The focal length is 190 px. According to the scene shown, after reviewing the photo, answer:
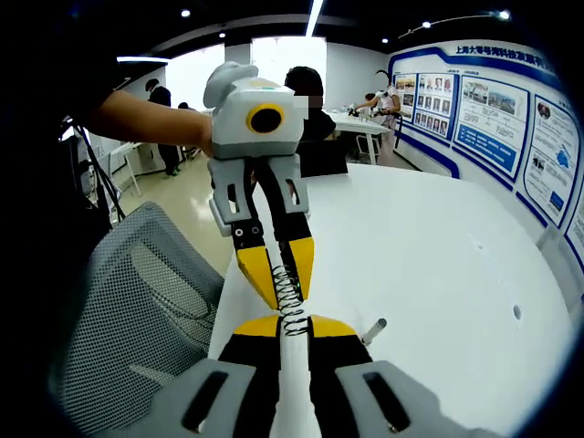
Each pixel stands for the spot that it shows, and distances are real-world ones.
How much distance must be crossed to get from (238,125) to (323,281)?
24.0cm

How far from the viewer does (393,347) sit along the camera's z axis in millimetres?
190

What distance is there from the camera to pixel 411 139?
113.88 inches

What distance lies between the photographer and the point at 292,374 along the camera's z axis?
0.17 metres

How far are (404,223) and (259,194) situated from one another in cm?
37.0

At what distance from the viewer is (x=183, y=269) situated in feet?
0.74

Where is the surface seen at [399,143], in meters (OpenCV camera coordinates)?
(2.194, -1.735, 3.384)

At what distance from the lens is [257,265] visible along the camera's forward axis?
0.428 feet

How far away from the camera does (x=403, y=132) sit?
3.13m

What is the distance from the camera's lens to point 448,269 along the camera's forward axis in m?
0.28

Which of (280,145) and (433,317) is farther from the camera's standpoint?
(433,317)

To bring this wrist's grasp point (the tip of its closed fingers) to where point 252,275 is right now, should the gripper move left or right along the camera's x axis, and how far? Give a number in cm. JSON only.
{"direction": "left", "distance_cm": 3.4}

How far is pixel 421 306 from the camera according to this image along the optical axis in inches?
9.21

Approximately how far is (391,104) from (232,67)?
2603 mm

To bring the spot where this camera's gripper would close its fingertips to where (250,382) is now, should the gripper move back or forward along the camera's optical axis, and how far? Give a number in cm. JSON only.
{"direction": "back", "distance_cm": 8.1}

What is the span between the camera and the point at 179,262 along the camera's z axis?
22.1 cm

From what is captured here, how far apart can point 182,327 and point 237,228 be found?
0.19 metres

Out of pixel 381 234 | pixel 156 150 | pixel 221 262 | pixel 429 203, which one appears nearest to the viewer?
pixel 381 234

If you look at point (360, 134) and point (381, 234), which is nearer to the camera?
point (381, 234)

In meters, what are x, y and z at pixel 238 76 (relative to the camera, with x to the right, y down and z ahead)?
(-0.047, -0.123, 0.118)

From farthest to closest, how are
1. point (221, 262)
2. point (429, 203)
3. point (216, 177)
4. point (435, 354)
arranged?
point (221, 262) > point (429, 203) > point (435, 354) > point (216, 177)

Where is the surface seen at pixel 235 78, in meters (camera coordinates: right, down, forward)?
(-0.048, -0.119, 0.117)

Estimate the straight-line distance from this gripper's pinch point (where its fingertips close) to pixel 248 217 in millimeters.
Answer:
80

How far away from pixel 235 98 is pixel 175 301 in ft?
0.80

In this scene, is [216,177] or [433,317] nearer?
[216,177]

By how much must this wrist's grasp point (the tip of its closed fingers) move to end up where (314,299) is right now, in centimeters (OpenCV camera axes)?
(2.3, 4.3, 13.1)

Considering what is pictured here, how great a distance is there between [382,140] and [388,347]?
8.245ft
